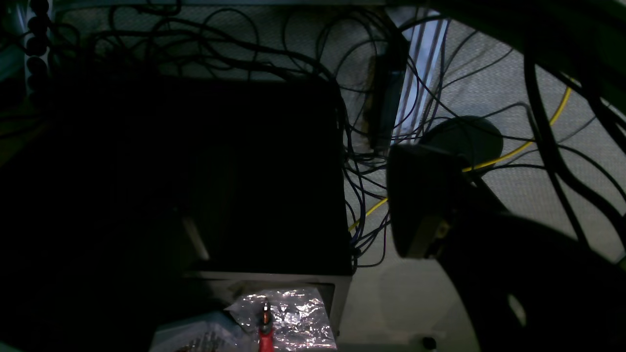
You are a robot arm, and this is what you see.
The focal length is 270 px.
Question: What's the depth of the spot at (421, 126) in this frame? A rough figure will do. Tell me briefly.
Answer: 68 cm or so.

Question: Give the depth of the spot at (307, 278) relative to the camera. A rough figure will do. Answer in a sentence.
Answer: It's about 26 cm away.

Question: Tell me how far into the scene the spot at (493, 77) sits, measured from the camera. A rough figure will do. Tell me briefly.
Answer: Somewhere near 65 cm.

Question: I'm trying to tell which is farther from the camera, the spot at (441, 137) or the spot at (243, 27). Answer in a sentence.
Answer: The farther one is the spot at (441, 137).

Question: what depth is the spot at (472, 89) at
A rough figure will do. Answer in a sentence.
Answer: I'd estimate 67 cm.

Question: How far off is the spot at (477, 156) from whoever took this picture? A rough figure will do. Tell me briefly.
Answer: About 75 cm.

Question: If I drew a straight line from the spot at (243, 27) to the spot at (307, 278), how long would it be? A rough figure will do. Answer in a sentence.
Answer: It's about 59 cm.

